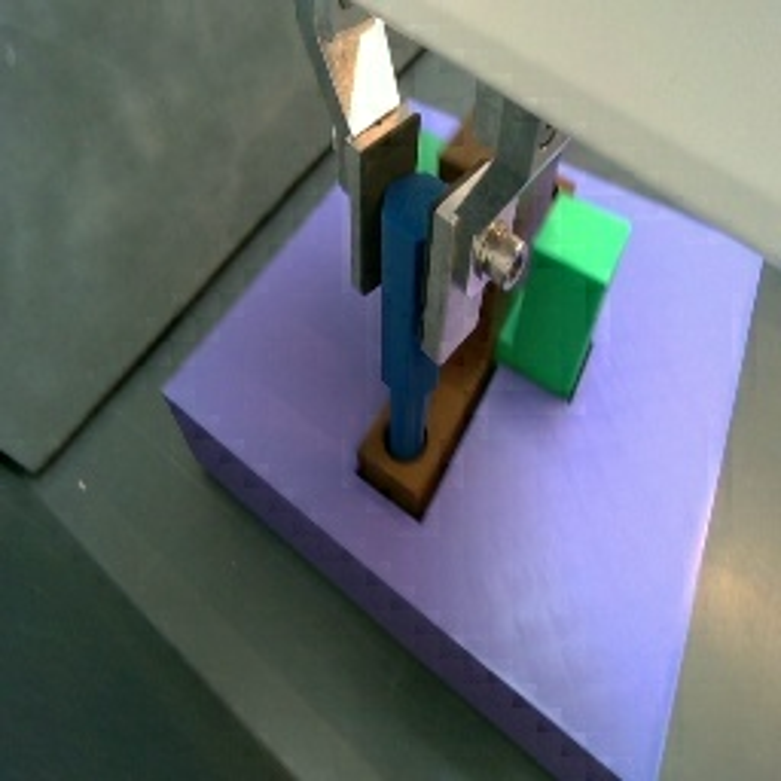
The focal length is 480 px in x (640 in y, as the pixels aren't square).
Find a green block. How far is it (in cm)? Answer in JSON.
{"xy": [547, 331], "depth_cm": 20.3}
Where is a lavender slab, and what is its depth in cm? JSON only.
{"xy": [550, 578], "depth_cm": 18.2}
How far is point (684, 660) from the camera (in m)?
0.216
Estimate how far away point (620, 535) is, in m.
0.189
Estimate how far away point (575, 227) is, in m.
0.190
